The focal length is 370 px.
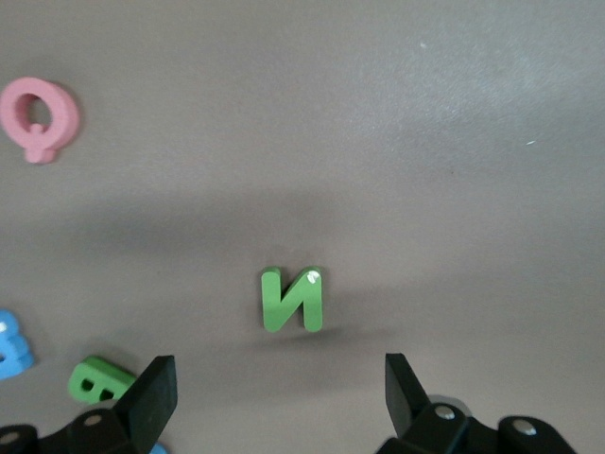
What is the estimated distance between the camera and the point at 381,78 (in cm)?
16.9

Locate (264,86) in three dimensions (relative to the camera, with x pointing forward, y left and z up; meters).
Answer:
(0.172, 0.019, 0.067)

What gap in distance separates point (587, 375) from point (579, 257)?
6.4 cm

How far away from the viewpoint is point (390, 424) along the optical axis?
0.200m

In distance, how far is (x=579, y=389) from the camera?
191 millimetres

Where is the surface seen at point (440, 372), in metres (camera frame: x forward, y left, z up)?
(0.193, -0.072, -0.076)

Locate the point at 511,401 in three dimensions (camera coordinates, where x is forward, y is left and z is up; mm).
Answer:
(194, -111, -93)

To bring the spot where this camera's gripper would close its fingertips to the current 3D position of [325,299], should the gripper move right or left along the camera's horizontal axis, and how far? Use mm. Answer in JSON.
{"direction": "right", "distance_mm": 22}

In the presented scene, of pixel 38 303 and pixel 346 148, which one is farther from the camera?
pixel 38 303

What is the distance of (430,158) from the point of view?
0.573ft

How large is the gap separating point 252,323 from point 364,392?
0.235ft

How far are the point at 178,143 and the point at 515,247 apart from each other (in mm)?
174

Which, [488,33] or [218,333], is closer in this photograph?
[488,33]

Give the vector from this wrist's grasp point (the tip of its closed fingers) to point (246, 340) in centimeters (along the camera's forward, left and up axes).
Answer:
(3.1, 2.0, 0.0)

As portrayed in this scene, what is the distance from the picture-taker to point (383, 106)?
0.172 metres

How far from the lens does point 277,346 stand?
0.195m

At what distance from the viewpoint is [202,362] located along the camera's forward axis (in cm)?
19.8

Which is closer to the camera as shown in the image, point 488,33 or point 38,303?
point 488,33

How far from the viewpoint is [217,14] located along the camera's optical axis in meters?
0.168

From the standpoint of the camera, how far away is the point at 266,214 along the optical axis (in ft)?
0.600

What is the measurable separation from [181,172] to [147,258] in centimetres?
4.9

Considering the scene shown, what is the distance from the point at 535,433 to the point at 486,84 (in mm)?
143

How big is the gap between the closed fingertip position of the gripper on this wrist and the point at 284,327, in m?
0.030

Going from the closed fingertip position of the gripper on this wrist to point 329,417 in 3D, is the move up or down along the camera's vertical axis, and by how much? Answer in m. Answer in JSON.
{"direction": "down", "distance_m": 0.045}

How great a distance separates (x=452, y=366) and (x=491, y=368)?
0.80 inches
